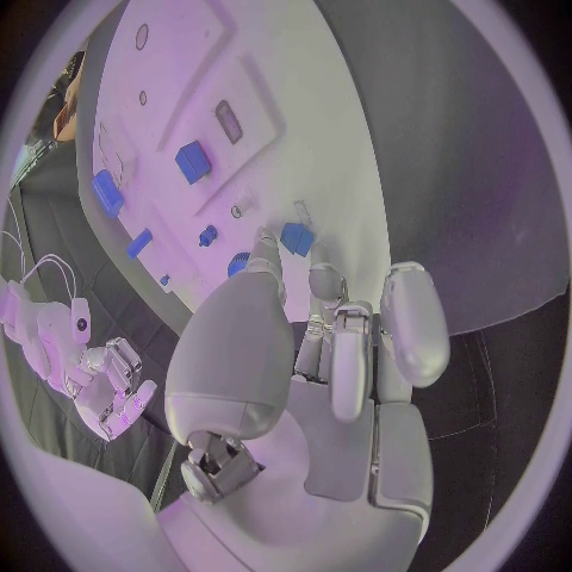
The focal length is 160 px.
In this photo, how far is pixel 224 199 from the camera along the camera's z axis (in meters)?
0.133

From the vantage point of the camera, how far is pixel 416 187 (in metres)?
0.089

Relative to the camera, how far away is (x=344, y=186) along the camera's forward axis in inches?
3.99

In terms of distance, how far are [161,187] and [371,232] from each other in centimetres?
21.9

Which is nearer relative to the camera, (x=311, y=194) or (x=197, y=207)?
(x=311, y=194)

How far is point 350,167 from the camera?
3.64 inches

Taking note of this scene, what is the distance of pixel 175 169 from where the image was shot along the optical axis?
11.8cm

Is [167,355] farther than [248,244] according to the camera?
Yes

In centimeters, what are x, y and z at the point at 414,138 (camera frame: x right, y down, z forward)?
(8.4, -8.0, 7.1)

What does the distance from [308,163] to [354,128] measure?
0.037 meters

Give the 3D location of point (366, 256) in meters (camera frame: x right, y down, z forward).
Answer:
(0.067, -0.021, 0.129)

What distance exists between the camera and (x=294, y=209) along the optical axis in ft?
0.401

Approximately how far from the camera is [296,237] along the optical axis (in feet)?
0.422

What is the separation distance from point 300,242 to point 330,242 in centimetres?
2.6

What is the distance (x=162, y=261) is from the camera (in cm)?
21.4

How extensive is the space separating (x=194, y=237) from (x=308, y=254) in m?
0.138

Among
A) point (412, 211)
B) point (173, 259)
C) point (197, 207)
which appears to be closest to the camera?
point (412, 211)

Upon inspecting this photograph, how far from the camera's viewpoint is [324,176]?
0.101 meters

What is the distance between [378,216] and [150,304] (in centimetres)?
73.6

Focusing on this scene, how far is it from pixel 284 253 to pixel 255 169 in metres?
0.066

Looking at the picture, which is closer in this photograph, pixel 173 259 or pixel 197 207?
pixel 197 207

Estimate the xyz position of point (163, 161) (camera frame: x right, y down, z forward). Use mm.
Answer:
(-127, -103, 115)

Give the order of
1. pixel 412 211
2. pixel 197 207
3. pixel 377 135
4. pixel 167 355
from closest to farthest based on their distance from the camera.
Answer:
pixel 377 135
pixel 412 211
pixel 197 207
pixel 167 355
